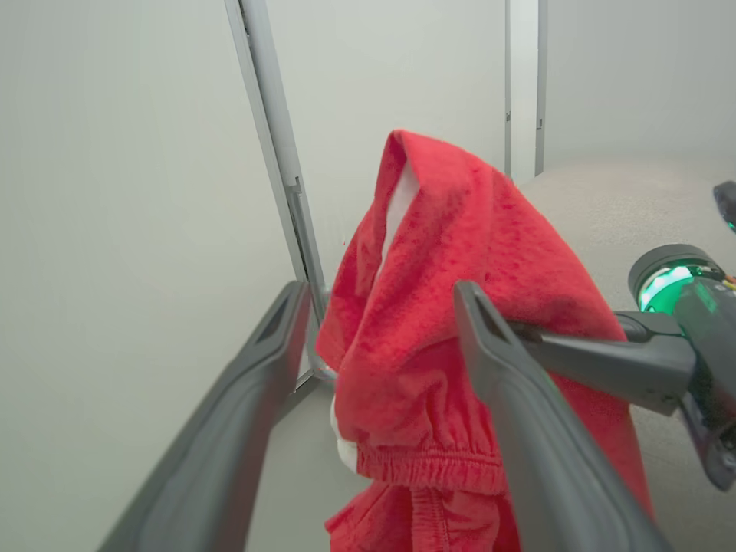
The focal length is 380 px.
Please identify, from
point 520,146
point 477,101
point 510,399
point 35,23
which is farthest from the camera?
point 520,146

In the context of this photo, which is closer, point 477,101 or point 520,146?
point 477,101

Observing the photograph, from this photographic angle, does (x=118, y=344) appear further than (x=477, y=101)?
No

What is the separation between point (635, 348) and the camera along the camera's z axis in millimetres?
134

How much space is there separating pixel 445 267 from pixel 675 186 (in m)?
0.920

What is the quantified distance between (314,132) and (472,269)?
0.683 m

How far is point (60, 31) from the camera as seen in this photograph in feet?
1.446

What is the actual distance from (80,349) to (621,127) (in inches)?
56.78

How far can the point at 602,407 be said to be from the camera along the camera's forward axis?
6.12 inches

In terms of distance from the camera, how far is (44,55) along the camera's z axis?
43.6 cm

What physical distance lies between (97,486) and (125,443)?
68 mm

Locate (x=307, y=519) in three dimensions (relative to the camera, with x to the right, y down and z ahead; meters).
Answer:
(-0.101, 0.415, 0.650)

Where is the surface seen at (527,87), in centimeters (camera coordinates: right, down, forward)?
(55.4, -65.3, 123.2)

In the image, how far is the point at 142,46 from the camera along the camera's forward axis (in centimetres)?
50.4

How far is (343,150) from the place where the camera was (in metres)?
0.804

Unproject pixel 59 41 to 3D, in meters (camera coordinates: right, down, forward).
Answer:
(-0.367, -0.280, 0.441)

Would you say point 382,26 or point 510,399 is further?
point 382,26

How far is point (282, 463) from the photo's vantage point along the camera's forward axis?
0.754 meters

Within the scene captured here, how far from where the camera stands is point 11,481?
1.628ft

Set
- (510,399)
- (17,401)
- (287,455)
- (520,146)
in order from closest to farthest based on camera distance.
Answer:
(510,399)
(17,401)
(287,455)
(520,146)

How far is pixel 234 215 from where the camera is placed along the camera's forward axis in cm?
65.5

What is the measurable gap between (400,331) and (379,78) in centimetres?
84.1

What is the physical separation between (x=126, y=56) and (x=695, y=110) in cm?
133.9
